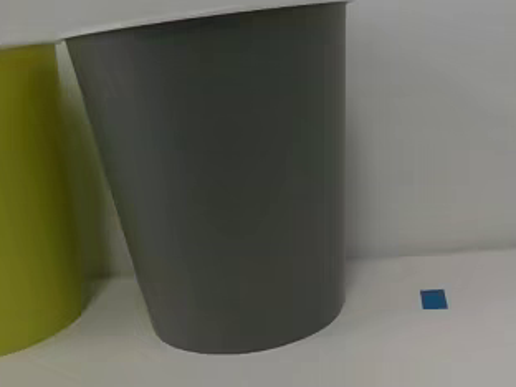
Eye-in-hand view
Operator: Planning a pinch grasp on the gray bin at (224, 182): how wide is it, in millimeters? Use a full sentence.
Robot: Side to side, the width of the gray bin at (224, 182) is about 164mm.
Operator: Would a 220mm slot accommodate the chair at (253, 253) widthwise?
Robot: There isn't a chair in this view.
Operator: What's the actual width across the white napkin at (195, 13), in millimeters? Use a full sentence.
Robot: The camera can't see the white napkin from here.
